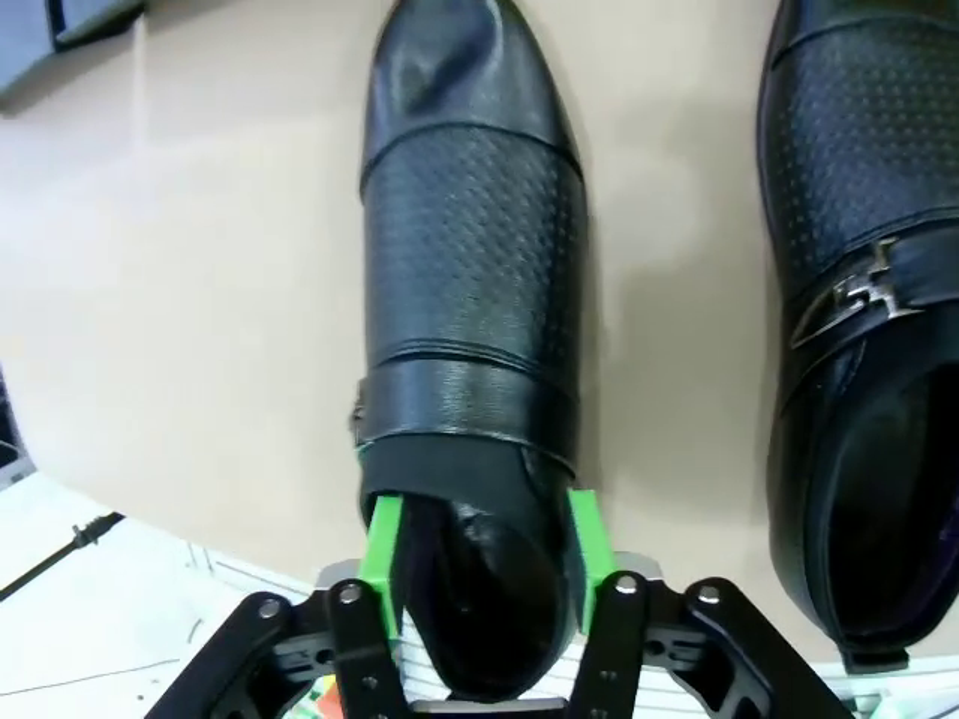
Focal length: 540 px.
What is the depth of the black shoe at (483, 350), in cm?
17.2
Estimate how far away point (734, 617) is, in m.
0.088
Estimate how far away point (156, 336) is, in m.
0.299
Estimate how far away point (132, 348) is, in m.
0.312
